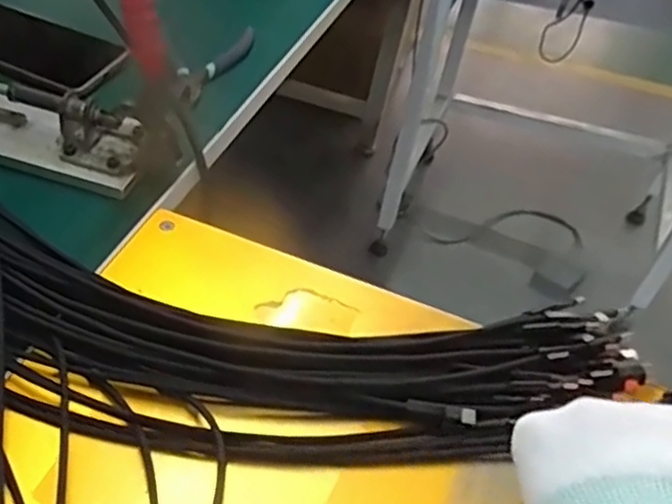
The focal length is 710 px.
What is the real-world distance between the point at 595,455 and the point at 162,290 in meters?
0.246

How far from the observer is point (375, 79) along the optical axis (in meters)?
1.725

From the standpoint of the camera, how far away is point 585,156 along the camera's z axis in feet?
5.764

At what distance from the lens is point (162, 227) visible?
461 mm

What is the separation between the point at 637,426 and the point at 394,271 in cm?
134.9

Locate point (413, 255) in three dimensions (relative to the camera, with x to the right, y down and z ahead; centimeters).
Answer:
(16.3, 1.4, 168.7)

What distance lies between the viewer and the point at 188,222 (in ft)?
1.547

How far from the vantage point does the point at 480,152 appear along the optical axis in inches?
71.43

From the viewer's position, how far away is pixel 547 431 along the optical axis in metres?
0.320

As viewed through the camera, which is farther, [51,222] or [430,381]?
[51,222]

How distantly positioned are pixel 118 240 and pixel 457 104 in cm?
142.3

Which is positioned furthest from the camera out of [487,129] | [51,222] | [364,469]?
[487,129]

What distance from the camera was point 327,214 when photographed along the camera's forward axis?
1.647 m

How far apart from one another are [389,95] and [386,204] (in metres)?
0.374

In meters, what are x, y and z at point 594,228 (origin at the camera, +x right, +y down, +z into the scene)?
(0.560, -0.041, 1.767)

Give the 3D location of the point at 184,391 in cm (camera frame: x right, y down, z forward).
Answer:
(-8.2, 7.6, 36.8)

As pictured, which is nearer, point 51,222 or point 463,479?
point 463,479

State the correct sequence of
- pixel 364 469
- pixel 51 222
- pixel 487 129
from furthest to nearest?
pixel 487 129 → pixel 51 222 → pixel 364 469

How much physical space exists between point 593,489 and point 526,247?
1.402m

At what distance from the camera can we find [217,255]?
45.5cm

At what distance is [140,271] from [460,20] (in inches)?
52.48

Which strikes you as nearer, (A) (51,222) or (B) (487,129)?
(A) (51,222)

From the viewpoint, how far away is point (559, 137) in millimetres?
1767
